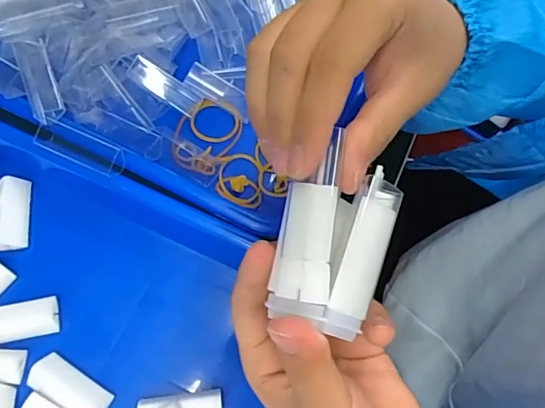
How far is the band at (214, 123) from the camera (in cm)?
35.4
